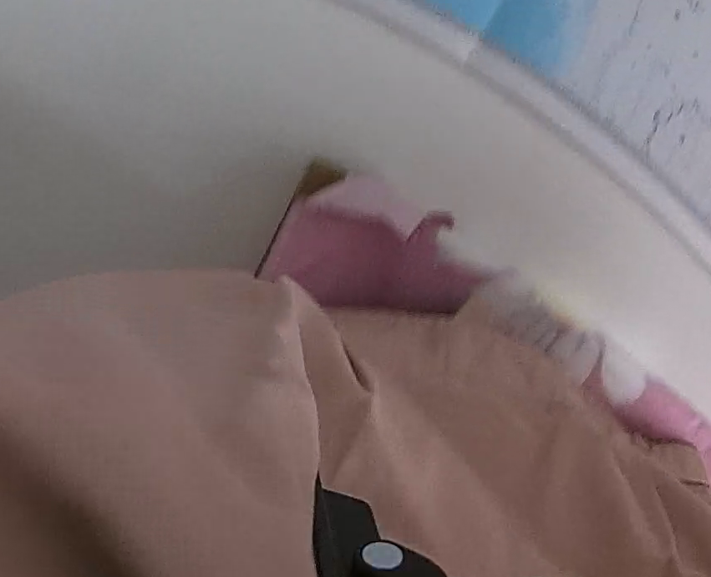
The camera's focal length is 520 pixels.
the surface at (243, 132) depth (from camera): 25.8 cm.
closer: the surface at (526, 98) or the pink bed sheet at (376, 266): The surface at (526, 98).
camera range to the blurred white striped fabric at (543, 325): 26.1 cm.
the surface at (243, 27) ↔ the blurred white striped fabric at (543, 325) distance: 21.2 cm.
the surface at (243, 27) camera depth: 22.7 cm.
